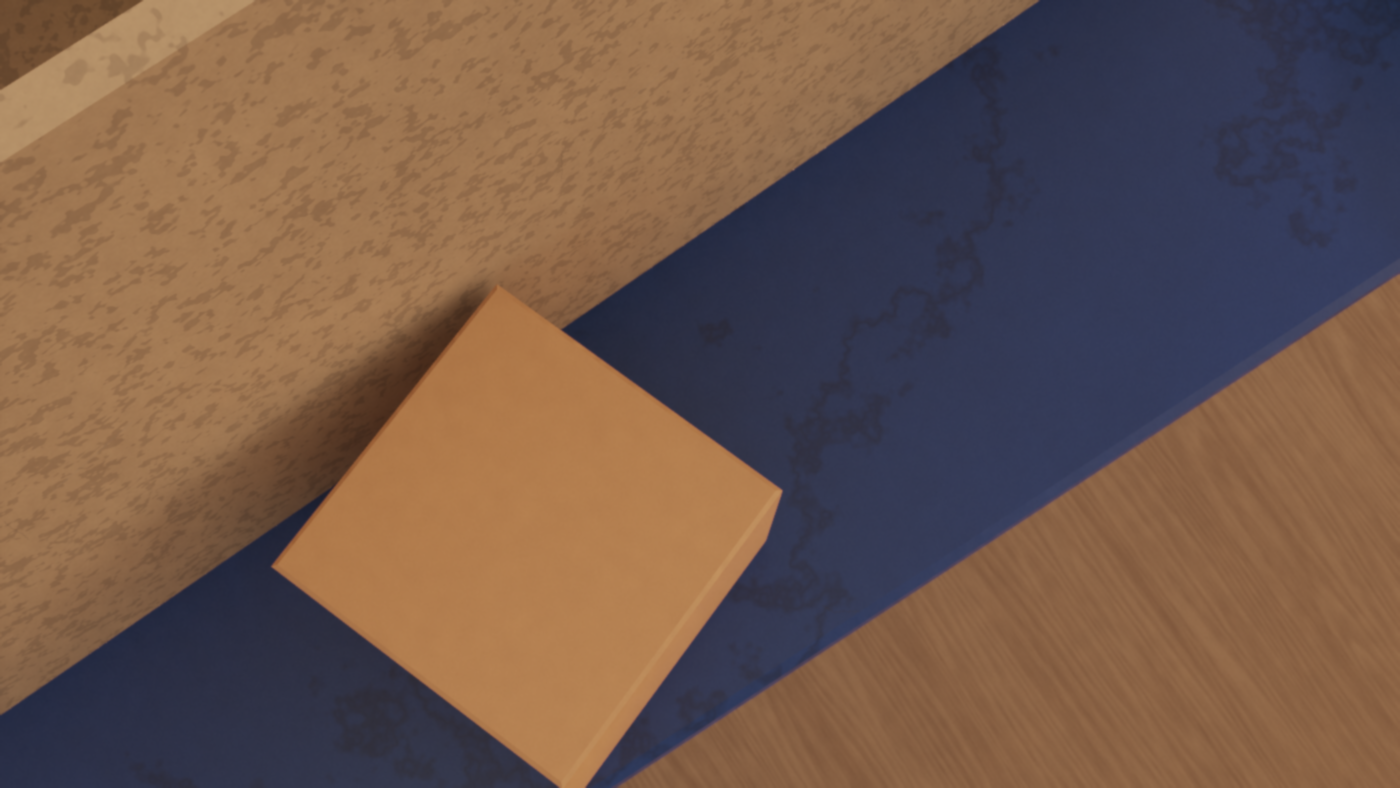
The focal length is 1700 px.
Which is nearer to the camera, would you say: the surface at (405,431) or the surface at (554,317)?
The surface at (405,431), by the look of it.
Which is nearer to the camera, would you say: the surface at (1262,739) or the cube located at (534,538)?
The cube located at (534,538), by the look of it.
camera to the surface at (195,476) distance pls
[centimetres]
It's roughly 27.4 centimeters from the lens.
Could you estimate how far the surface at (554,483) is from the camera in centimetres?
Around 27.0 centimeters.
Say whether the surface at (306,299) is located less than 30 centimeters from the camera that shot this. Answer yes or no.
yes
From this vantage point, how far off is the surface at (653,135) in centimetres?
27.4 centimeters or so.
